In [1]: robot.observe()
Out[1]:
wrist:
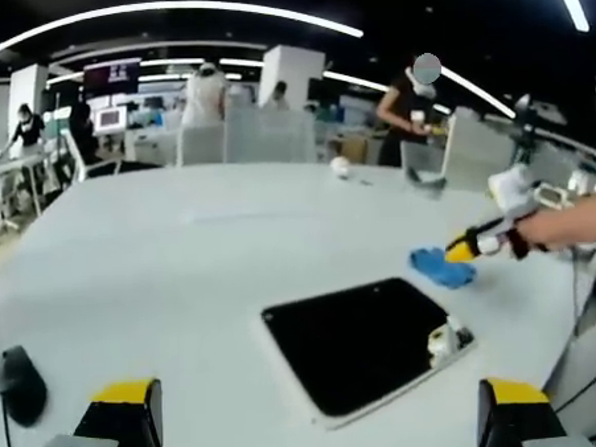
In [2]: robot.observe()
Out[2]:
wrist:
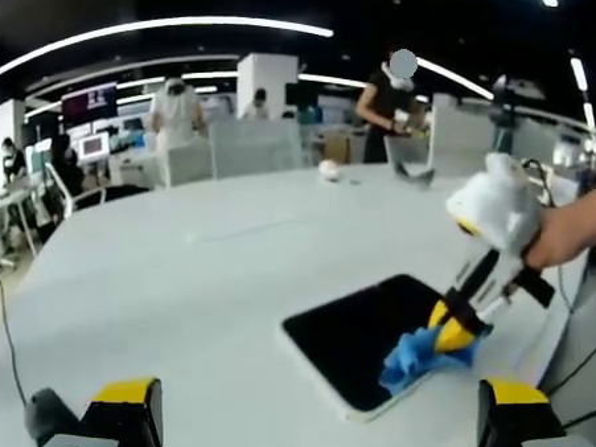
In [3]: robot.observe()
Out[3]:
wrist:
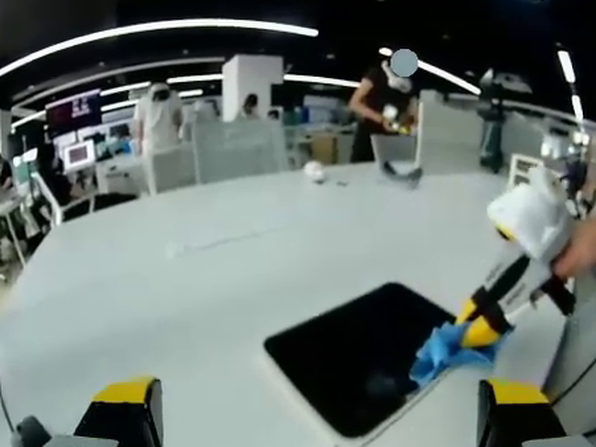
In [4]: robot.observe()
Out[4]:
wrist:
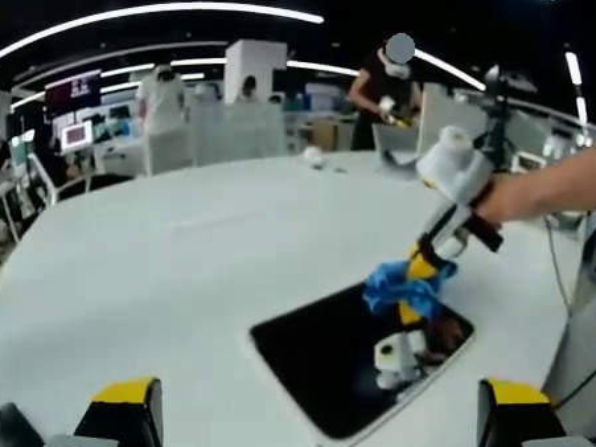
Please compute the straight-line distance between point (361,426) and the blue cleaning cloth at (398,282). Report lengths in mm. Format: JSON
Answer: {"value_mm": 201}
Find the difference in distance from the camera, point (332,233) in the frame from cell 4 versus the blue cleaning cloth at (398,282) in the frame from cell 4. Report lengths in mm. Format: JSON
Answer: {"value_mm": 181}
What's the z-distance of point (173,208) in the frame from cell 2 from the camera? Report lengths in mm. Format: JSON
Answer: {"value_mm": 795}
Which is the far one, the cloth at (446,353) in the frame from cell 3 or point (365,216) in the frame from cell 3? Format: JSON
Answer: {"value": "point (365,216) in the frame from cell 3"}
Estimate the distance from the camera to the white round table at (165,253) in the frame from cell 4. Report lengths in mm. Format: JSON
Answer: {"value_mm": 447}
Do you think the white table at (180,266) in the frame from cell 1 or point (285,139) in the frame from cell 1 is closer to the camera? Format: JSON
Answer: {"value": "white table at (180,266) in the frame from cell 1"}
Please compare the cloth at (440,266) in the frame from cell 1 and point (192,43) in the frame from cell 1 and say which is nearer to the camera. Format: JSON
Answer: {"value": "cloth at (440,266) in the frame from cell 1"}
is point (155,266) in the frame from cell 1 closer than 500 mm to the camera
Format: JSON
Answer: {"value": true}
